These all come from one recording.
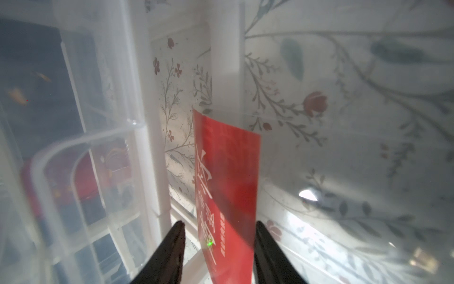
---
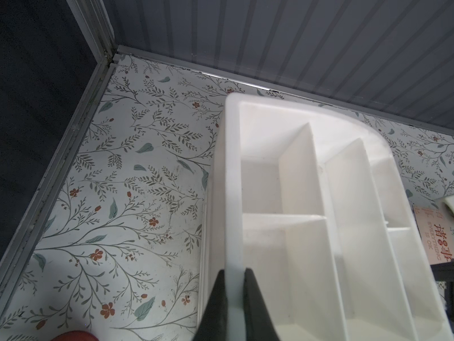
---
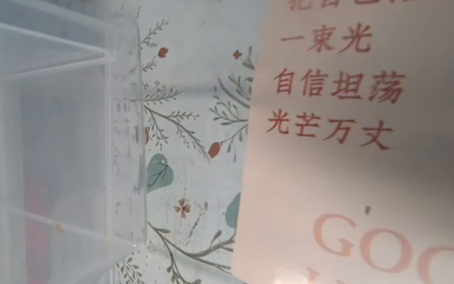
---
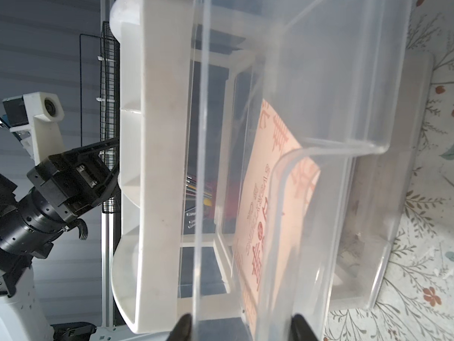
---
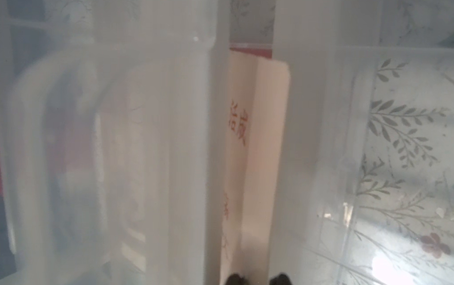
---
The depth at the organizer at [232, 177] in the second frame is 10.8 cm.
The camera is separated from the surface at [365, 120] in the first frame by 7.3 cm.
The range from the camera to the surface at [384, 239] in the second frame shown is 14.7 cm.
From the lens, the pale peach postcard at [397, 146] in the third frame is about 14.1 cm away.
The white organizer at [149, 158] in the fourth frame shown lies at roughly 15.2 cm from the camera.
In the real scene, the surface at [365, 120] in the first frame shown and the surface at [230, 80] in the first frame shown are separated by 8.1 cm, point to point.
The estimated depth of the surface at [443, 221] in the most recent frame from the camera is 15.8 cm.
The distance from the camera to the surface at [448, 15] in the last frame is 13.7 cm.
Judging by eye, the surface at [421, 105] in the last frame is 15.3 cm from the camera.
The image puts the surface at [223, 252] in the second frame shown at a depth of 9.5 cm.
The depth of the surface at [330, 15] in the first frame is 7.3 cm.
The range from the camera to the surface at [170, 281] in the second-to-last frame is 17.5 cm.
